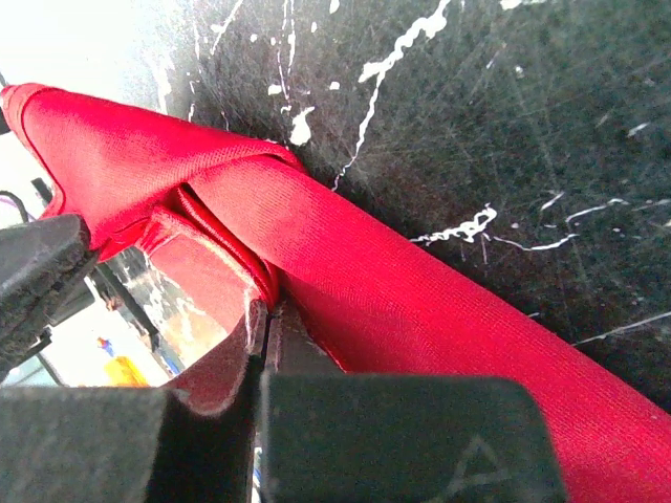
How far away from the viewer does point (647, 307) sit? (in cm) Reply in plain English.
Measured from the camera, point (647, 307) is 7.3cm away.
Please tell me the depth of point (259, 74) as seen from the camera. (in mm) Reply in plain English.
Along the camera's viewing axis, point (259, 74) is 105mm out.
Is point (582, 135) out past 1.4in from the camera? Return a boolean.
True
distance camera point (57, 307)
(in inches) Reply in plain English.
Looking through the camera, point (57, 307) is about 4.5in away.
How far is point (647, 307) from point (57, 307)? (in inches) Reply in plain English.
Point (647, 307) and point (57, 307) sit about 5.1in from each other.
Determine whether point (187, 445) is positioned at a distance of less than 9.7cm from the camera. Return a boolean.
True
